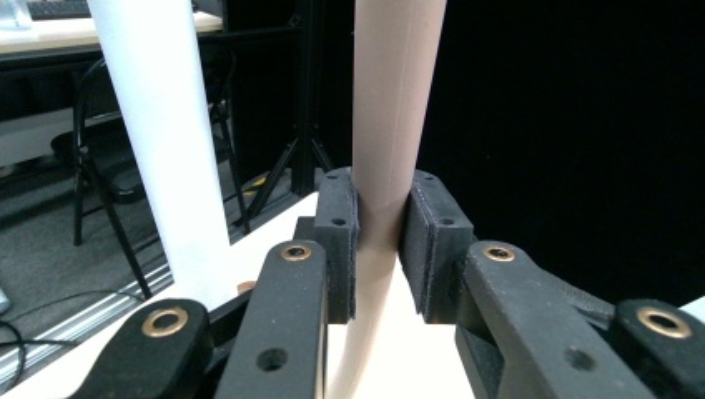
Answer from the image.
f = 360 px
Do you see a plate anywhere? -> No
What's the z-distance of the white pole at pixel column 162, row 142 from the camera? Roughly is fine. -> Approximately 9 cm
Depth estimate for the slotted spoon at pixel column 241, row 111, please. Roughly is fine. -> Not found
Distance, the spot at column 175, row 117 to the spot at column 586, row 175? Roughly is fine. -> Approximately 118 cm
